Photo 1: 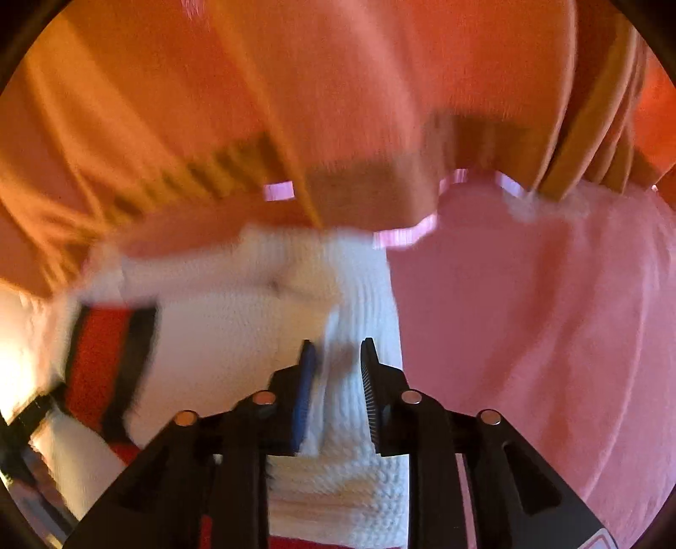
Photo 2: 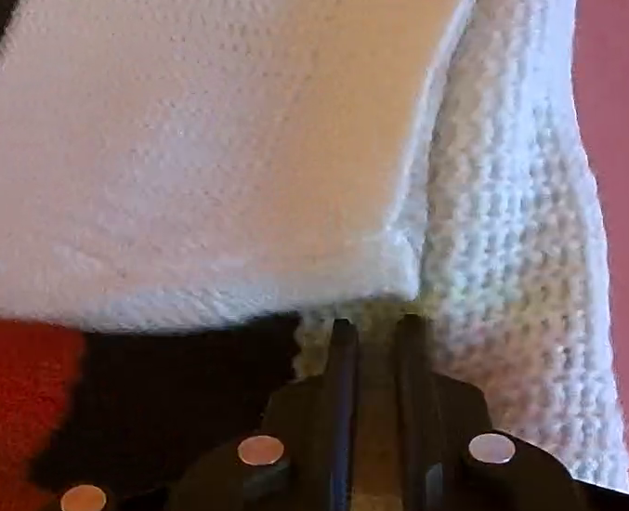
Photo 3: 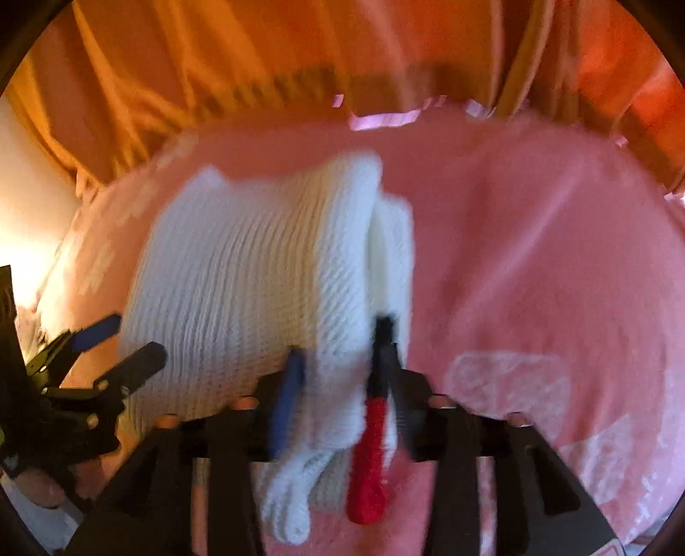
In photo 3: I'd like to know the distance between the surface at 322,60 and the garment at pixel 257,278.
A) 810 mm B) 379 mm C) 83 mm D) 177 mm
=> B) 379 mm
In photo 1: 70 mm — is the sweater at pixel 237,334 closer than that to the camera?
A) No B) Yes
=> A) No
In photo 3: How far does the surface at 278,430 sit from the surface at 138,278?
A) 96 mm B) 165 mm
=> B) 165 mm
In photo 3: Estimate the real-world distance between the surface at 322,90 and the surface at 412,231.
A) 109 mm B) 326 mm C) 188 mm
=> B) 326 mm
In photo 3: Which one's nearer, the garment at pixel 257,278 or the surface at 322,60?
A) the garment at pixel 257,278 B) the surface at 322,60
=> A) the garment at pixel 257,278
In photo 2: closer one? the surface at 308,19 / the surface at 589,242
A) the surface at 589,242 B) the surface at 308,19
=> A) the surface at 589,242
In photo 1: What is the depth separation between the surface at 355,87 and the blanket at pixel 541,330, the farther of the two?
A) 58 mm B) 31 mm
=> B) 31 mm
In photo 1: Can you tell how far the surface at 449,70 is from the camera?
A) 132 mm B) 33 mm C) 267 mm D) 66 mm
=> A) 132 mm
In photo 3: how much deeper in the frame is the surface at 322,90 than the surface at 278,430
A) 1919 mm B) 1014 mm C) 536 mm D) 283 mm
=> D) 283 mm
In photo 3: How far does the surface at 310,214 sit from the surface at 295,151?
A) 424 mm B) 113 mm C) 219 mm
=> C) 219 mm
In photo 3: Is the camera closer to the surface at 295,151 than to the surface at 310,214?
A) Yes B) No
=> B) No
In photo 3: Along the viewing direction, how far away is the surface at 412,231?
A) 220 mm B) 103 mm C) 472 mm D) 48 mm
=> A) 220 mm
